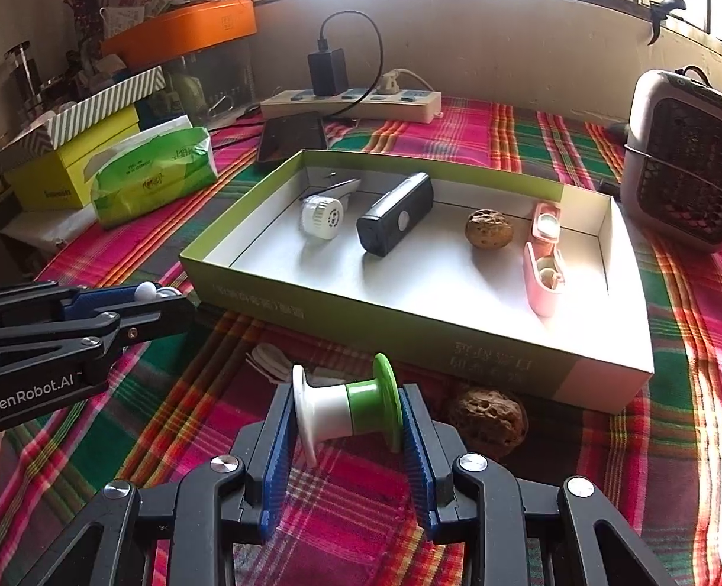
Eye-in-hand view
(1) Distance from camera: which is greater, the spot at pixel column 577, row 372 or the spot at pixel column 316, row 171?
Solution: The spot at pixel column 316, row 171
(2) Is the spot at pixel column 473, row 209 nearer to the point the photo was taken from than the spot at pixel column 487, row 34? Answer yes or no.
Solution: Yes
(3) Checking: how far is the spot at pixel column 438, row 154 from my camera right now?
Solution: About 0.326 m
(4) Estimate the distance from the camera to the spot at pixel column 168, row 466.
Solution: About 0.135 m
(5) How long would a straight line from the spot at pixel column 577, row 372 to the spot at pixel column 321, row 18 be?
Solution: About 0.635 m
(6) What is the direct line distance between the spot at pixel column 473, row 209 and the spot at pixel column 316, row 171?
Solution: About 0.128 m
